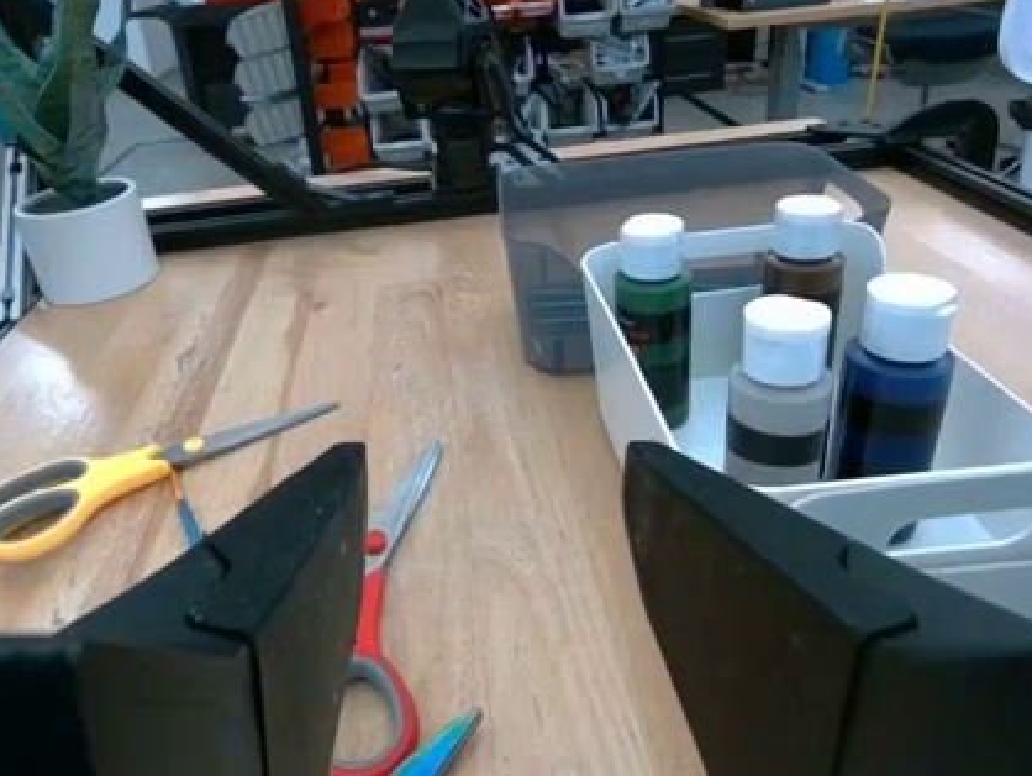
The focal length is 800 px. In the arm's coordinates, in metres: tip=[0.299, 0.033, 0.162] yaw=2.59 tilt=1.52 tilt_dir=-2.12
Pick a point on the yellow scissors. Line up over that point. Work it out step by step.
Yellow scissors: at (25, 517)
Going straight down, the gripper lands: below the picture
Offset right in the picture ≈ -0.214 m
Offset up in the picture ≈ 0.216 m
Picture right, in the arm's axes = (cos(yaw), sin(yaw)) = (cos(2.59), sin(2.59)) = (-0.852, 0.524)
Picture up, in the arm's axes = (-sin(yaw), cos(yaw)) = (-0.524, -0.852)
Move = offset right × picture right + offset up × picture up = -0.214 × (-0.852, 0.524) + 0.216 × (-0.524, -0.852) = (0.069, -0.296) m
New position = tip + move = (0.299, 0.033) + (0.069, -0.296) = (0.368, -0.263) m
Length of the move = √(0.069² + (-0.296)²) = 0.304 m
Already lined up (within 0.02 m)? 0.304 ≥ 0.02, so no
